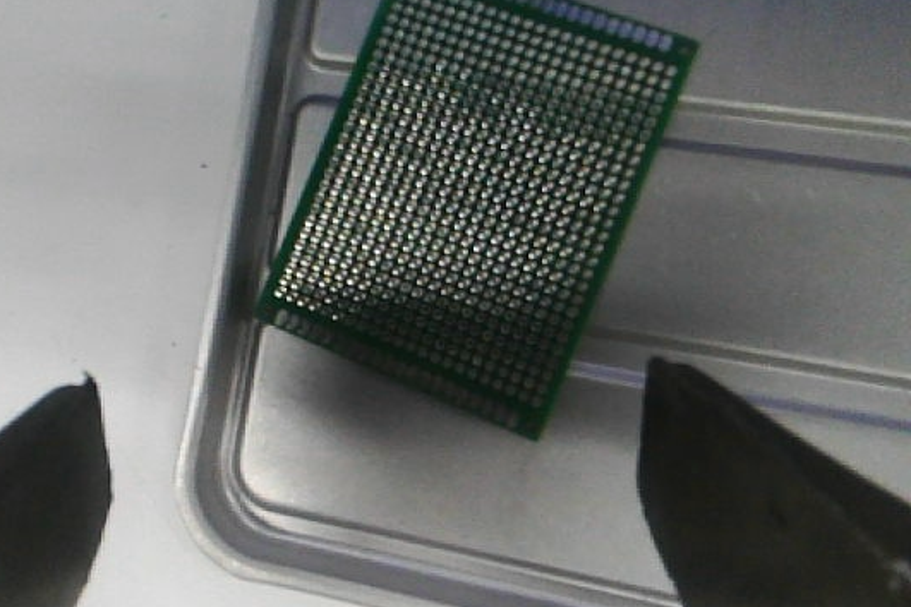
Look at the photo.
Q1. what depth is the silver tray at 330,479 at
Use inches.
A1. 6.5

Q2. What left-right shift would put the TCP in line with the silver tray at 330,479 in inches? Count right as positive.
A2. -0.3

